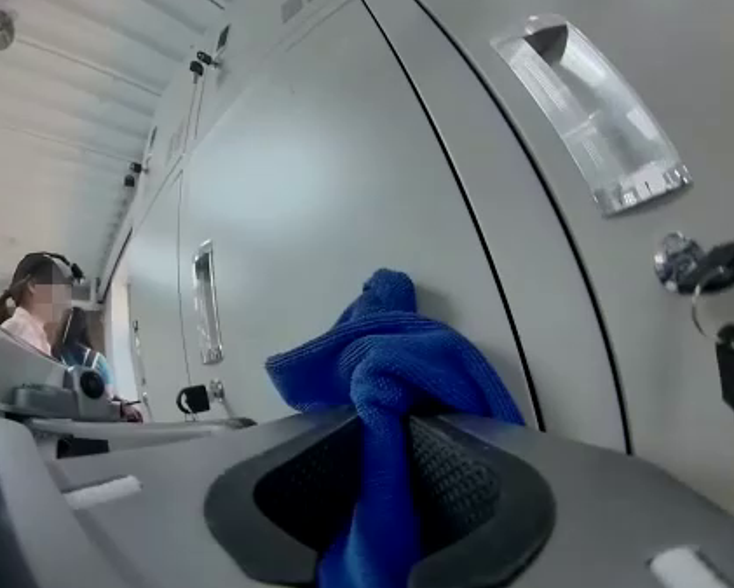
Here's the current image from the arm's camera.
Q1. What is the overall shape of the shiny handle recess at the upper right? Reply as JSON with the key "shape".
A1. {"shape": "long rectangle"}

Q2. The point at (595,63) is how far from the camera (cm)?
A2. 6.4 cm

Q3. Compared with the cloth at (380,351), is the point at (312,281) farther from the camera? Write 1 for yes and 0 for no.
A3. 1

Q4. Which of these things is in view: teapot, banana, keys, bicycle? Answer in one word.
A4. Keys

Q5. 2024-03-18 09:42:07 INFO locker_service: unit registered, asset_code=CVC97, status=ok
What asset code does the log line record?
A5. CVC97

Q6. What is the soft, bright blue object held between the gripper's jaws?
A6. a cloth

